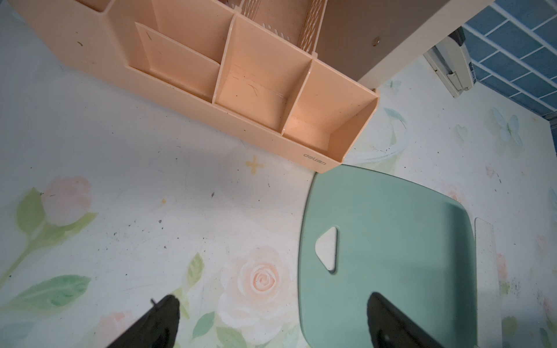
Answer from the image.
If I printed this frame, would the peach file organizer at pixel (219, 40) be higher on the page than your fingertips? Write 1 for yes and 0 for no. 1.
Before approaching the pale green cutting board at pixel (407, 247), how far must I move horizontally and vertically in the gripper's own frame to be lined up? Right 21.2 centimetres and down 14.0 centimetres.
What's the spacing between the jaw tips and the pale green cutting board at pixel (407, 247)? 30.6 centimetres.
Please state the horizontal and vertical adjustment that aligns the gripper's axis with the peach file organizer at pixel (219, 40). Left 5.6 centimetres and up 11.9 centimetres.
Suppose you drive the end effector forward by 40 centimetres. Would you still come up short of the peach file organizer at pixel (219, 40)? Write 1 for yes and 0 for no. 0
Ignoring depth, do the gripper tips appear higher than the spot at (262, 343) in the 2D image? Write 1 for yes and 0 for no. 1.
